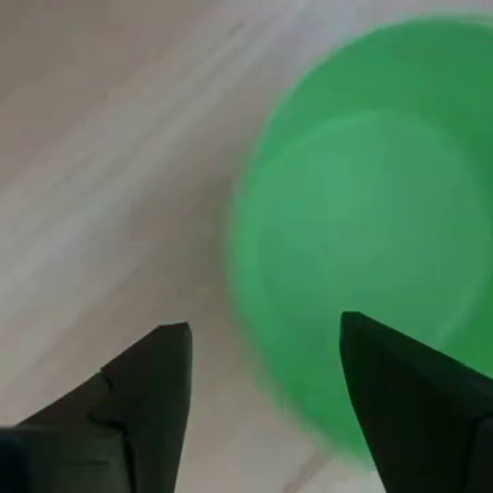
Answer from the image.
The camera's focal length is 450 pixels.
Q: Does the green bowl at (434, 206) appear on the right-hand side relative to the gripper?
A: yes
Q: How far ahead of the fingertips is the green bowl at (434, 206), measured along the gripper's pointing direction?
A: 5.3cm forward.
Q: Would you say the end effector should go up or down, in its camera view, to point directly at the green bowl at (434, 206)?
A: Up, as the camera sees it.
